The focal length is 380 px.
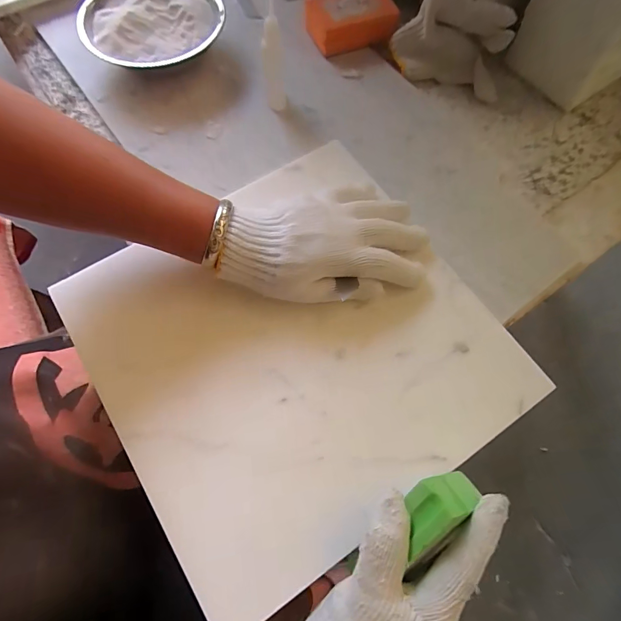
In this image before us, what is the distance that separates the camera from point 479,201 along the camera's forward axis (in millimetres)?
381

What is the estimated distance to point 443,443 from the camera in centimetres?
28.2

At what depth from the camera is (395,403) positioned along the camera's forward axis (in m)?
0.293

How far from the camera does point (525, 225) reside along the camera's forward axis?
1.235ft

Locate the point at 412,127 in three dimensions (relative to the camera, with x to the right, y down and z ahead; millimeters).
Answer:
(110, -197, 412)

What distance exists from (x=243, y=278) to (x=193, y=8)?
0.336 m

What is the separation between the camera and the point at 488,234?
14.46 inches

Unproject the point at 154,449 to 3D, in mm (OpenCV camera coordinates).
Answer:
(-115, 103, 278)

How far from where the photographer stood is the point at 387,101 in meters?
0.427

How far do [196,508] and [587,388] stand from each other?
1390 mm

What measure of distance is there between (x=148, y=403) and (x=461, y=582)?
0.246 meters

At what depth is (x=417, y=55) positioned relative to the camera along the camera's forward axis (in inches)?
17.18

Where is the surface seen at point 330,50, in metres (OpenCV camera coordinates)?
(0.024, -0.298, 0.442)

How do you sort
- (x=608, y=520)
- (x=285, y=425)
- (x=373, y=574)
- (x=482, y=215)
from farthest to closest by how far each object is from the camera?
1. (x=608, y=520)
2. (x=482, y=215)
3. (x=285, y=425)
4. (x=373, y=574)

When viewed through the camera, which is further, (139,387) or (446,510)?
(139,387)

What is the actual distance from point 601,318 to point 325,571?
136.8 cm

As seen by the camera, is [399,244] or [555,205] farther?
[555,205]

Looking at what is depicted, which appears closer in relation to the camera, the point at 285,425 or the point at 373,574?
the point at 373,574

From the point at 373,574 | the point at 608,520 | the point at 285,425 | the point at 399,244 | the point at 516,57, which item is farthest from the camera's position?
the point at 608,520

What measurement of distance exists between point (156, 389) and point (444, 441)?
0.226 m

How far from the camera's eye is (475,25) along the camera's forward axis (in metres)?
0.407

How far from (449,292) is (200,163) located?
10.83 inches

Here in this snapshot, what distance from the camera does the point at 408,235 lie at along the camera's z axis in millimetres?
327
